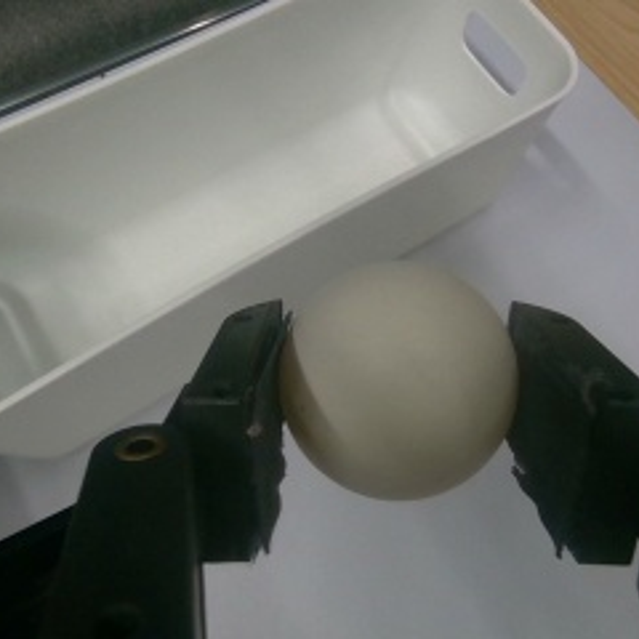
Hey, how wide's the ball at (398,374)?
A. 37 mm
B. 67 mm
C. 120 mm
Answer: A
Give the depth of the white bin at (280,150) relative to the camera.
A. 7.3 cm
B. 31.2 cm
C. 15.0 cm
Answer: B
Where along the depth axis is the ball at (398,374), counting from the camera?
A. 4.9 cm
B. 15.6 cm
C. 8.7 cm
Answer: C
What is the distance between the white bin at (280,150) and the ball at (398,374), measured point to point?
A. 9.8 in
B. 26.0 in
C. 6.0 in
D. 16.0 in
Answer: A
